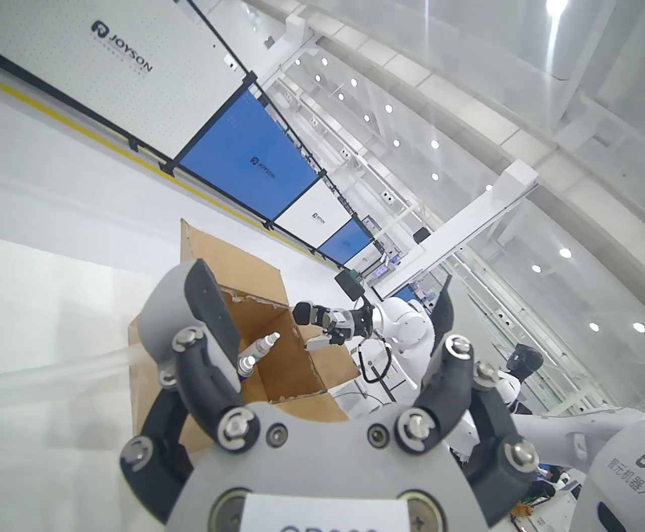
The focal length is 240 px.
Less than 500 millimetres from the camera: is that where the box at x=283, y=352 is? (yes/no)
no

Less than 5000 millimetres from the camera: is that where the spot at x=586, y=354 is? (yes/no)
no

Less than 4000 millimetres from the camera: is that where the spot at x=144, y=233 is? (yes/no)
yes

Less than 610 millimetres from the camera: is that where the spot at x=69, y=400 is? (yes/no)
yes

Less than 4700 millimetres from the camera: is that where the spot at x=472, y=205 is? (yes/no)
no

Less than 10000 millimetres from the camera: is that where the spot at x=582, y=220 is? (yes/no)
yes

